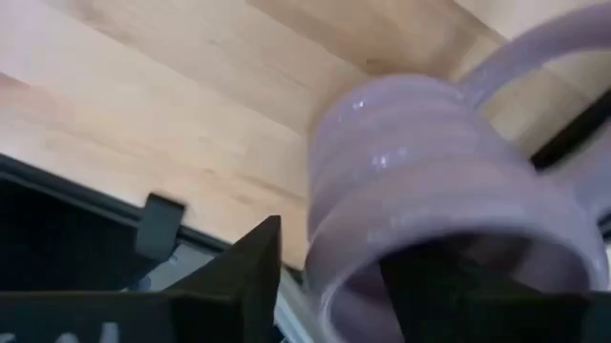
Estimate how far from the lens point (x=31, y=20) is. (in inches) The depth is 5.6 inches.
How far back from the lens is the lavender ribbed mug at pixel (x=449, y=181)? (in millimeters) Depth: 74 millimeters.
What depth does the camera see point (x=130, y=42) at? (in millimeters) The camera is 147 millimeters from point (x=130, y=42).
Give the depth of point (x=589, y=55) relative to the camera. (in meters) About 0.141 meters from the camera.
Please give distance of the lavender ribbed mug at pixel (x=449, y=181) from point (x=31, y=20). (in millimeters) Estimated: 191 millimeters.
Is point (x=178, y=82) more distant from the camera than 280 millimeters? no
